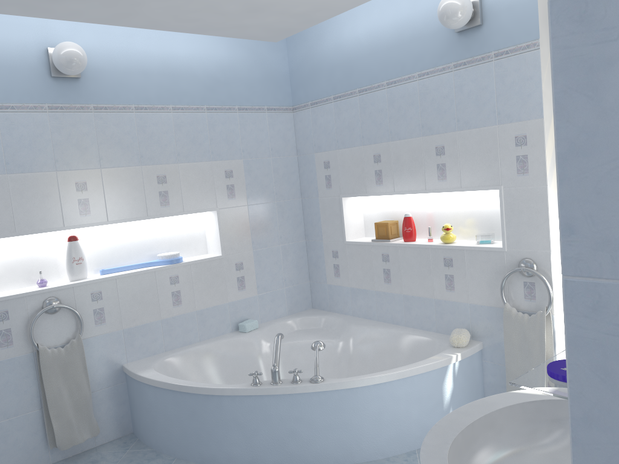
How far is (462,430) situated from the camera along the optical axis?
1.31 meters

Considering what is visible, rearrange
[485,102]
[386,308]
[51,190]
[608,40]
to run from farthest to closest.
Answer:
[386,308]
[51,190]
[485,102]
[608,40]

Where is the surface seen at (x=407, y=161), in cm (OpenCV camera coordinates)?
(61, -44, 335)

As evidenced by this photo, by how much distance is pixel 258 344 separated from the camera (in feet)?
12.2

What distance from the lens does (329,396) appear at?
8.96ft

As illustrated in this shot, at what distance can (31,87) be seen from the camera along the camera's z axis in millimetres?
2989

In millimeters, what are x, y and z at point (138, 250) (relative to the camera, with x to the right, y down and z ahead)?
(-1143, 123, 3588)

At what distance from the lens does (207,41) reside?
145 inches

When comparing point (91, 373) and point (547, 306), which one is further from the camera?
point (91, 373)

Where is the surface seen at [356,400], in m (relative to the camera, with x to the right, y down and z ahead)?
(0.24, 0.86, 2.74)

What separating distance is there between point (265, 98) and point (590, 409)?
360 cm

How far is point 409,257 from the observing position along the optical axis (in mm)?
3443

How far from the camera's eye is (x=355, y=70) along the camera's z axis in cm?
358

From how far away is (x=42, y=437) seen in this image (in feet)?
10.0

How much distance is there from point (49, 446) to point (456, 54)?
3.18 m

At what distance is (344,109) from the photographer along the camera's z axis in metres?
3.71

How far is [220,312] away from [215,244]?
48cm

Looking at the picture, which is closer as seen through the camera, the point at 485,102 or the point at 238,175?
the point at 485,102

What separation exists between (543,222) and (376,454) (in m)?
1.47

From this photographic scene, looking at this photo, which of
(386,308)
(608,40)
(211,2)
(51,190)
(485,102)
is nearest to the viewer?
(608,40)

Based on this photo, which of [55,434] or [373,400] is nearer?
[373,400]

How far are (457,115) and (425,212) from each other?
0.74 m

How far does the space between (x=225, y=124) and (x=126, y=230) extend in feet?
3.27
